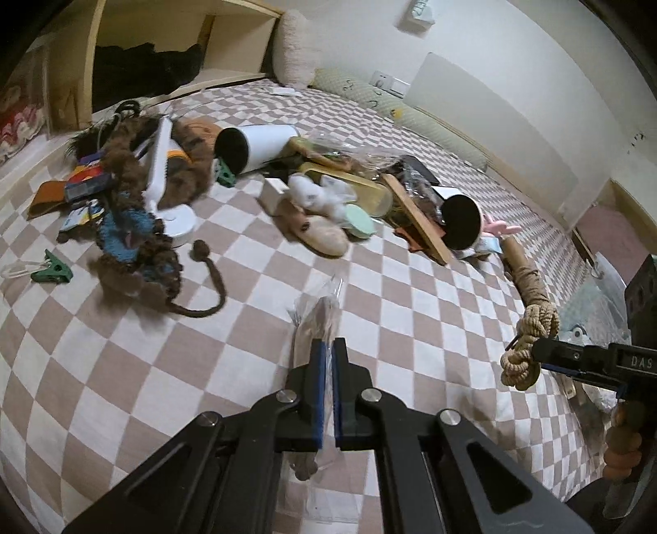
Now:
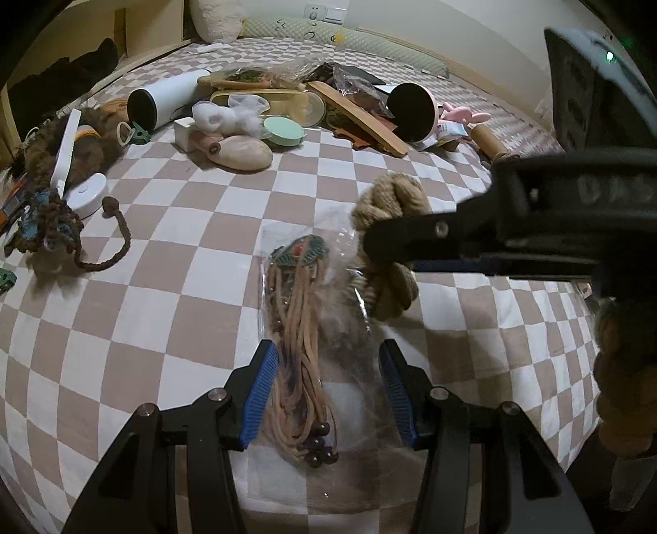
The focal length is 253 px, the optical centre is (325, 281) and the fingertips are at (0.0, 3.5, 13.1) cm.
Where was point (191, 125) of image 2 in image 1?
[284, 192]
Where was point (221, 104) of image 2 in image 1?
[314, 181]
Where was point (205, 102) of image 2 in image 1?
[301, 174]
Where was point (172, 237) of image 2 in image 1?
[267, 307]
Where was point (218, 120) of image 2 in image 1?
[312, 198]
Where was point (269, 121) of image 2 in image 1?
[348, 209]
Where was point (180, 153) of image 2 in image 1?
[265, 214]
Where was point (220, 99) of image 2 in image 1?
[313, 174]
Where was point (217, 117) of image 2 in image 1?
[312, 196]
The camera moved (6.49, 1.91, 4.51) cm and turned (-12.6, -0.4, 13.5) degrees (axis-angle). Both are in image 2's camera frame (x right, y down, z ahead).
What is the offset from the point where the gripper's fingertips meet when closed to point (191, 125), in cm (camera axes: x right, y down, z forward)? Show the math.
Same point in image 1: (284, 192)
Lens distortion: too large to triangulate
Depth ≈ 19.4 cm
Right of the camera ≈ -13.7 cm
Down from the camera ≈ -15.9 cm
Offset = (right, down, depth) − fingertips = (-13.7, -15.9, 19.4) − (0.0, 3.5, 13.1) = (-13.7, -19.4, 6.3) cm
Between the fingers? no
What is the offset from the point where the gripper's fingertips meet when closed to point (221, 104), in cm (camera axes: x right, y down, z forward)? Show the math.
Same point in image 1: (314, 181)
Lens distortion: too large to triangulate
Depth ≈ 20.6 cm
Right of the camera ≈ -11.2 cm
Down from the camera ≈ -19.1 cm
Offset = (right, down, depth) − fingertips = (-11.2, -19.1, 20.6) − (0.0, 3.5, 13.1) = (-11.2, -22.6, 7.5) cm
Between the fingers? no
